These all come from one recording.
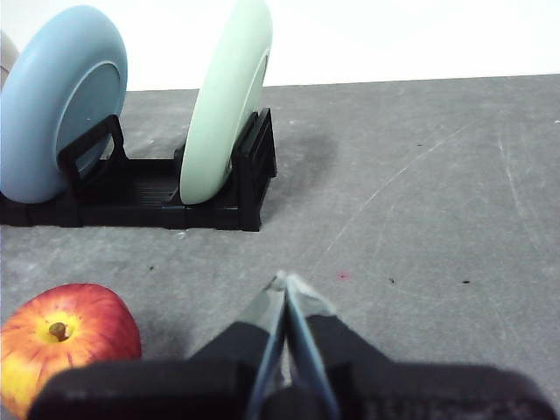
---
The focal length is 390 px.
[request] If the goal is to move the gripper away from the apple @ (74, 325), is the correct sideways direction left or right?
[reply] right
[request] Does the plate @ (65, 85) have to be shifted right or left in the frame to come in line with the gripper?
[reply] right
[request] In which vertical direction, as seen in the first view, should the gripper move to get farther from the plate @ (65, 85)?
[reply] down
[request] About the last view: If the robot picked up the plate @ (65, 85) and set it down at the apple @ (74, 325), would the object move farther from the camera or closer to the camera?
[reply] closer
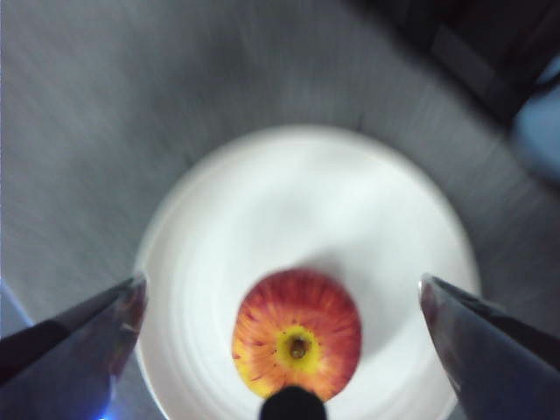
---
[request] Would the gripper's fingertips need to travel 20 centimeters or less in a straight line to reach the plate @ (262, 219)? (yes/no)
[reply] yes
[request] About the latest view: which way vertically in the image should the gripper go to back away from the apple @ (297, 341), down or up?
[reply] up
